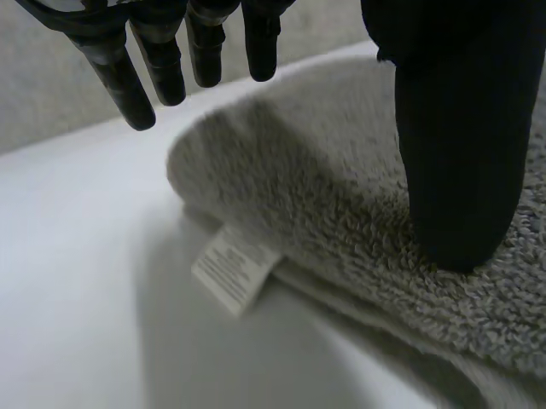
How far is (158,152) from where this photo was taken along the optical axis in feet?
1.633

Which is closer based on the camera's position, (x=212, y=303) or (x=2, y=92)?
(x=212, y=303)

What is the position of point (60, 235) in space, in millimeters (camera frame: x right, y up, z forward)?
(-254, -34, 396)

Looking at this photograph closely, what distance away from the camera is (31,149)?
55.1 cm

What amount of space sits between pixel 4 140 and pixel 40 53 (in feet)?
0.513

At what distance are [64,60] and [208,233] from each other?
411 mm

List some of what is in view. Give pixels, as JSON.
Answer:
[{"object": "small white label", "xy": [235, 270]}]

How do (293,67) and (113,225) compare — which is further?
(293,67)

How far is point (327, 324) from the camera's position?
0.292m

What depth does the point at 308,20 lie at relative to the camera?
2.195ft

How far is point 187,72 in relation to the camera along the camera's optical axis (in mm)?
619

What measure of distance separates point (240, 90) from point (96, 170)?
0.935 feet

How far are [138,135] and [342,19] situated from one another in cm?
48.2

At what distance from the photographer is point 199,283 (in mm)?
334

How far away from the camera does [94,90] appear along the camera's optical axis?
57.4 cm

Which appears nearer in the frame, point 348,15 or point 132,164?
point 132,164

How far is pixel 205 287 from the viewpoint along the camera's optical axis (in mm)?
329

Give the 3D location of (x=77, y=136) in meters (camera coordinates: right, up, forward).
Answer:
(-0.335, 0.120, 0.566)
